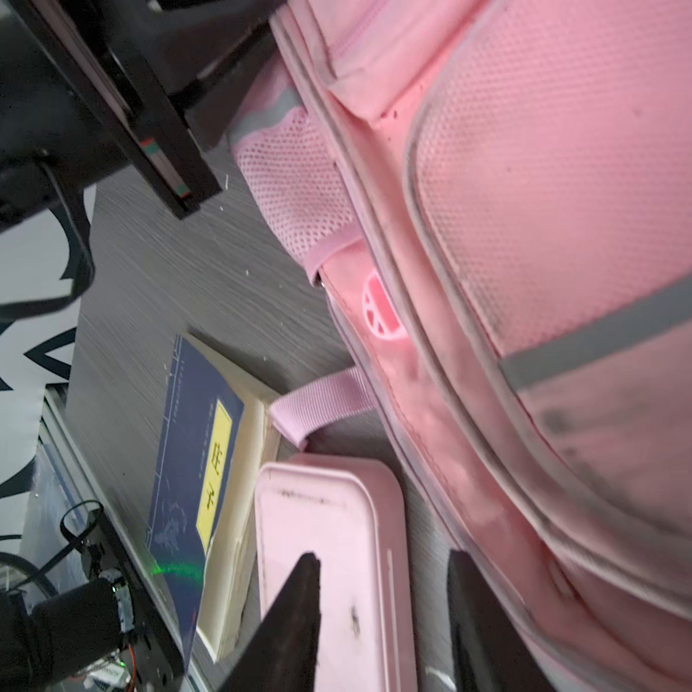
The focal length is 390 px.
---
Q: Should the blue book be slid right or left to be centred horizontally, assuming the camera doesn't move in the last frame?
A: right
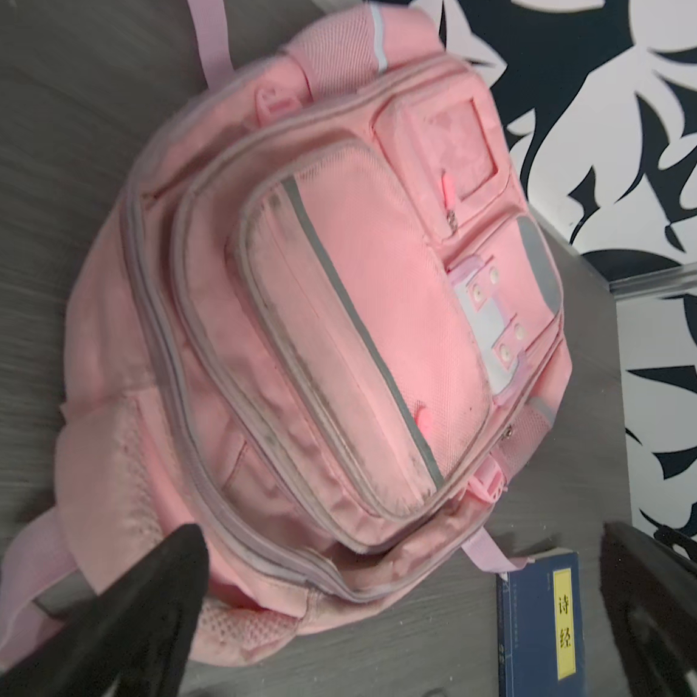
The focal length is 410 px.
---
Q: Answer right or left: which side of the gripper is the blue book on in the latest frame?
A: right
